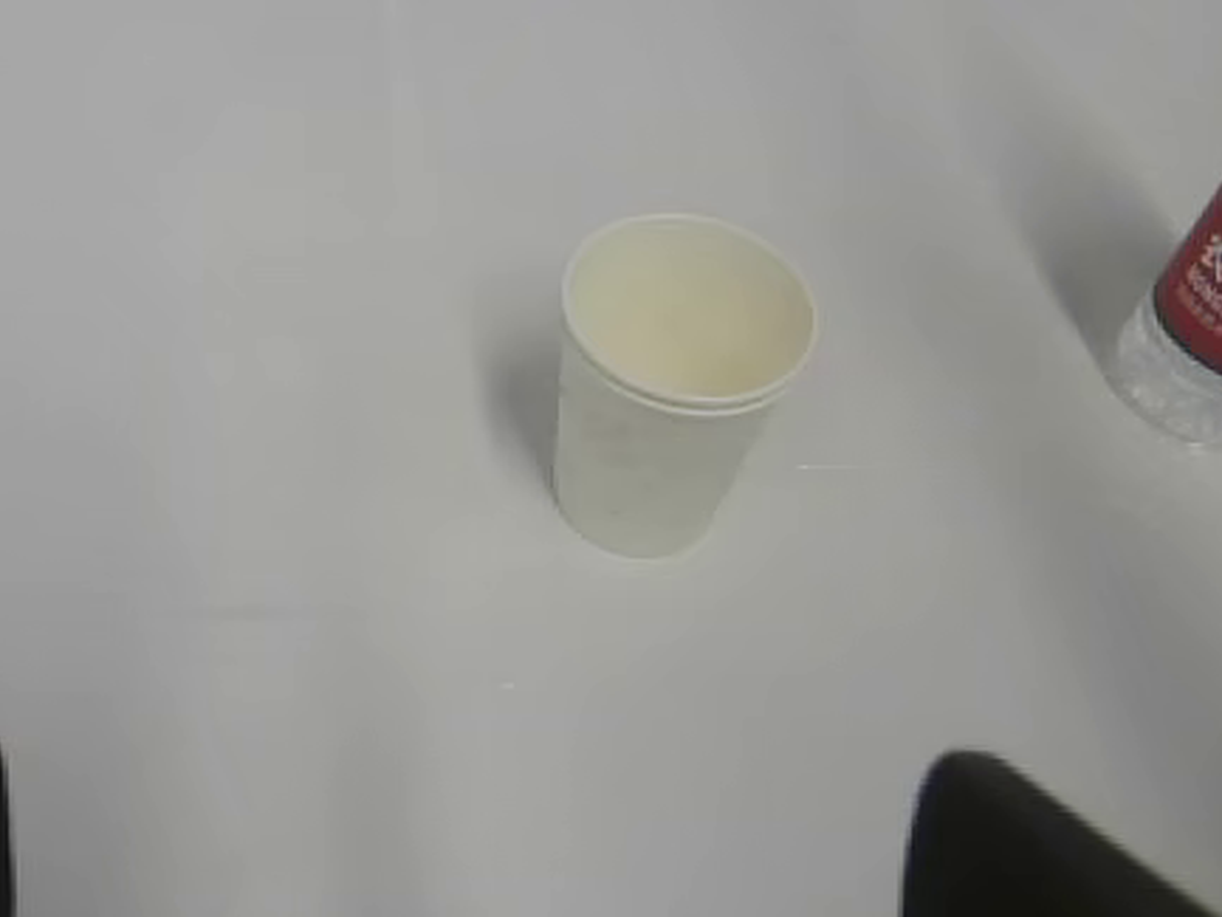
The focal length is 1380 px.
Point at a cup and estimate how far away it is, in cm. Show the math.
Position in the image: (687, 320)
Opposite edges: (567, 517), (735, 230)
Span in pixels = sqrt((735 - 567)**2 + (517 - 230)**2) = 333 px
Physical span ~ 10.1 cm
Depth = focal length * physical span / span in pixels = 1380 * 10.1 / 333 = 41.9 cm
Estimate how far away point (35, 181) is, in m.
0.53
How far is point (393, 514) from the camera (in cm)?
43.7
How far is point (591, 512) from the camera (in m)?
0.42
